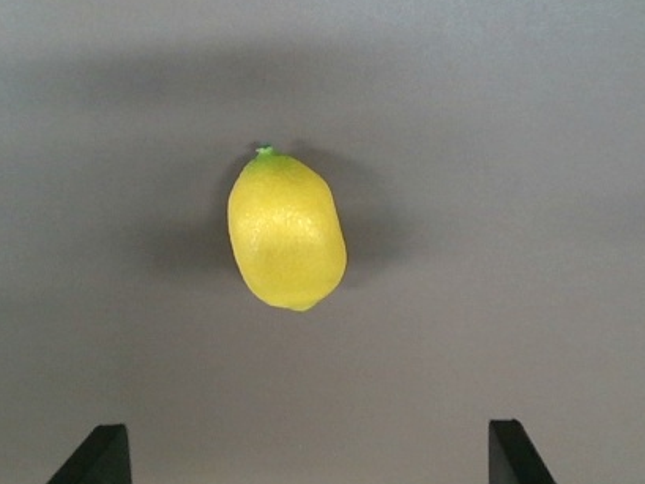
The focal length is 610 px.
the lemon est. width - 6 cm
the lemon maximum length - 9 cm
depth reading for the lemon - 31 cm
